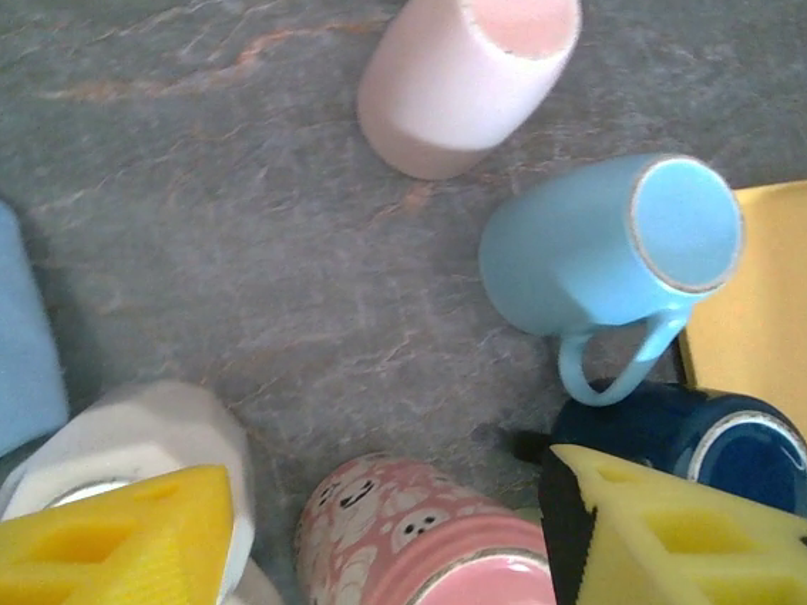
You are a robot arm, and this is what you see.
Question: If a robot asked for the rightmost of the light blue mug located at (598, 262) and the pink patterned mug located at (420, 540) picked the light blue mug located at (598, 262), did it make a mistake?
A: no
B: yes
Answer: A: no

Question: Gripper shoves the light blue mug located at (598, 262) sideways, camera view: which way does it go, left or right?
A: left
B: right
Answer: B: right

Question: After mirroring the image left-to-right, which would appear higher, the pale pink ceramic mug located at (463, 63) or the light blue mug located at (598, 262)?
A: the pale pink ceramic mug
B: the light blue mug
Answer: A: the pale pink ceramic mug

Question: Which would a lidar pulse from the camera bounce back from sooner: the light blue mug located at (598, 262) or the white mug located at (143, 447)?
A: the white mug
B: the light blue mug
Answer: A: the white mug

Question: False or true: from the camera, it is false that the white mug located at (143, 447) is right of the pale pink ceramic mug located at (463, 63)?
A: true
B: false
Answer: A: true

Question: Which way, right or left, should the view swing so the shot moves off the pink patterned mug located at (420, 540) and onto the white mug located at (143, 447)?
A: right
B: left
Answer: B: left

